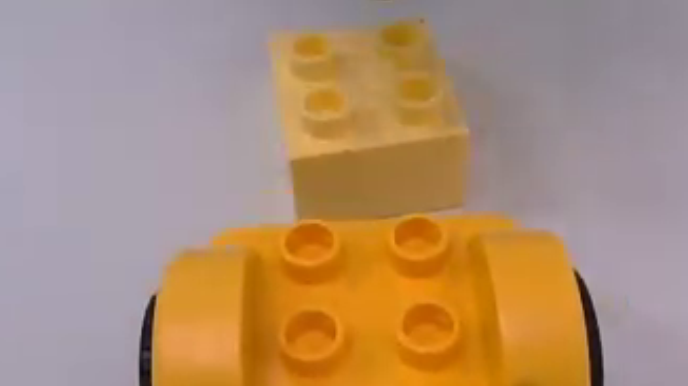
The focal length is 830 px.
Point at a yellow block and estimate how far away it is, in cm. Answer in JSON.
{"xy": [416, 325], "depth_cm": 11.8}
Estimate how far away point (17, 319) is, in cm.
14.6
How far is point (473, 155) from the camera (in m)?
0.169
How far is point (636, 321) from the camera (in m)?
0.143
